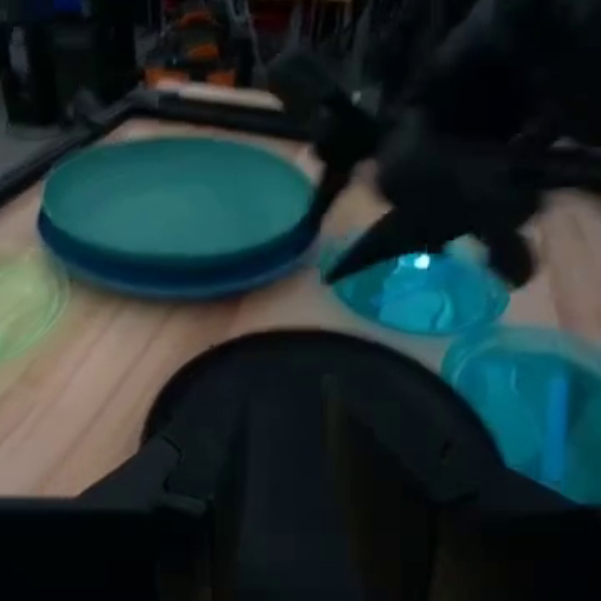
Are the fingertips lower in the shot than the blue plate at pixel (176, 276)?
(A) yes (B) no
(A) yes
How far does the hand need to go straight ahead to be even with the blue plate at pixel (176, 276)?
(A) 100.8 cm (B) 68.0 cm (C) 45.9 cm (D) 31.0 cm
(D) 31.0 cm
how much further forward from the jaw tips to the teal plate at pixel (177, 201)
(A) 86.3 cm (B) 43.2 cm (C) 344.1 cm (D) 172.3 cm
(B) 43.2 cm
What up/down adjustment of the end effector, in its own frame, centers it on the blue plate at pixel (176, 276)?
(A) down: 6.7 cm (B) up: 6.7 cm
(A) down: 6.7 cm
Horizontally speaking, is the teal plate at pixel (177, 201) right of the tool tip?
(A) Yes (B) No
(B) No
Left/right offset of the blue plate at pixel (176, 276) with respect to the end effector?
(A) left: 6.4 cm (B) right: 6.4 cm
(A) left: 6.4 cm
